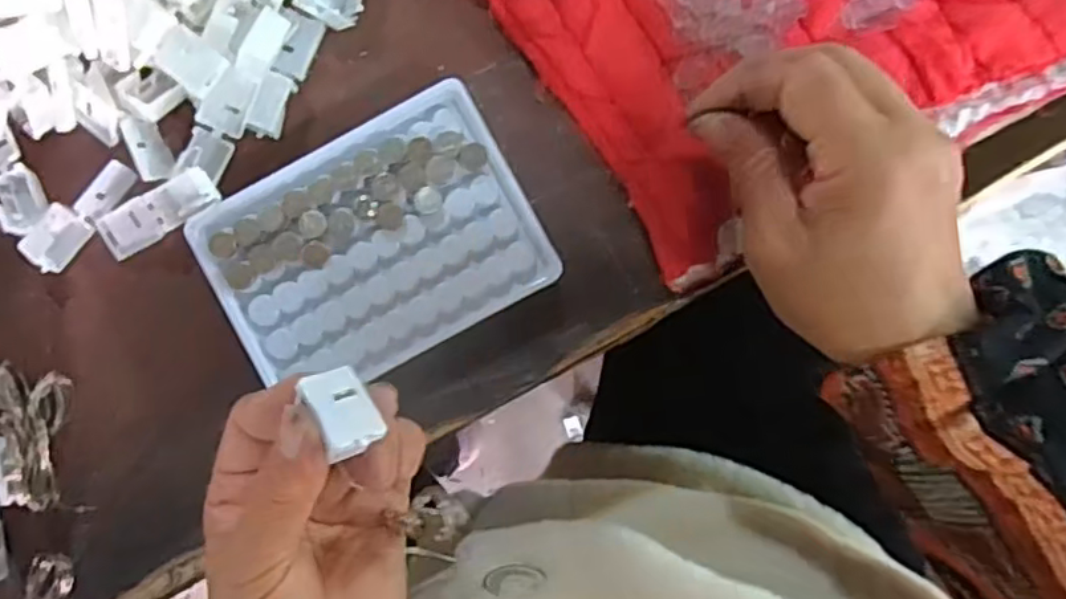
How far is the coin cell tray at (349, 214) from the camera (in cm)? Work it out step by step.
Opposite edges: (231, 327), (514, 174)
Physical size ≈ 13.5 cm
Size in the image = √((514 - 231)² + (327 - 174)²) = 322 px
Focal length ≈ 780 px
Distance = focal length · physical size / size in the image = 780 · 13.5 / 322 = 32.7 cm
